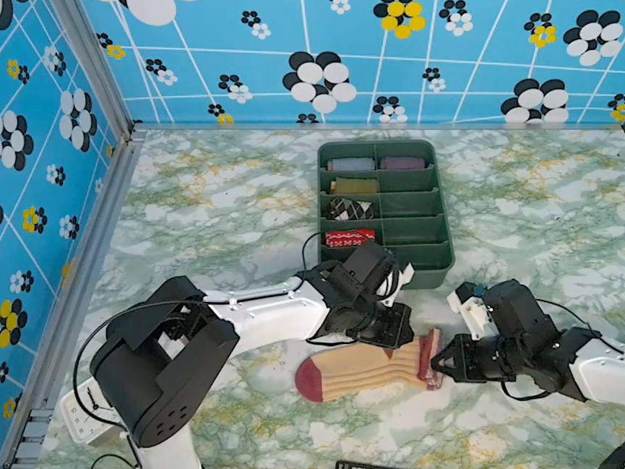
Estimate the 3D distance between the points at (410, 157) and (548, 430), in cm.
54.0
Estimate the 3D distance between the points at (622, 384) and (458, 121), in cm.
77.7
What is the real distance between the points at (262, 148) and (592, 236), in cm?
70.7
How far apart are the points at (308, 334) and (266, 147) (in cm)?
61.8
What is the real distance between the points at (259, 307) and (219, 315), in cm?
7.0
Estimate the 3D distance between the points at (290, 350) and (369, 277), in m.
0.261
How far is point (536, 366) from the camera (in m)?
0.671
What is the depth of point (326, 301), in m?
0.646
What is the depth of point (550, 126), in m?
1.259
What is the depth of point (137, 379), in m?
0.472
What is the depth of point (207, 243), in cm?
103.5
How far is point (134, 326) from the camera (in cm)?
49.4
